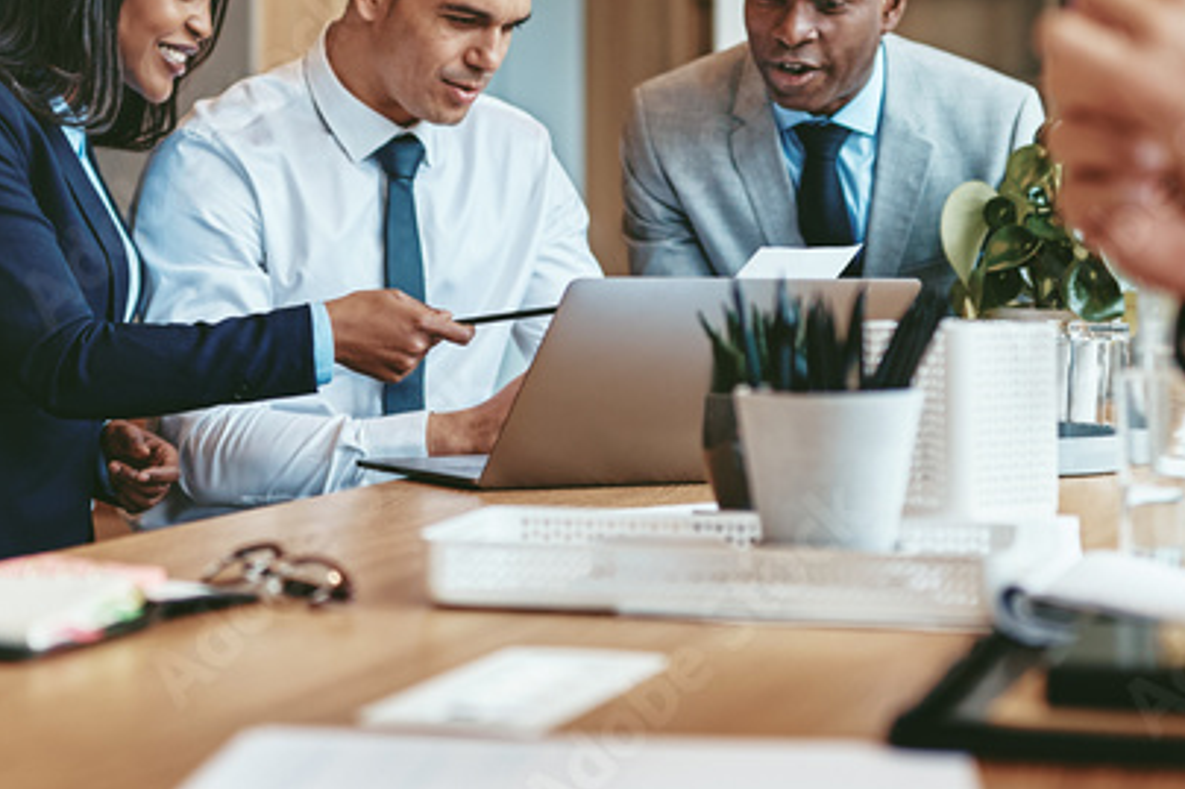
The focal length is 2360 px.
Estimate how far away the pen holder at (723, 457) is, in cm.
154.3
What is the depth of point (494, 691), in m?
1.10
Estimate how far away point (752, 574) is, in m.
1.38
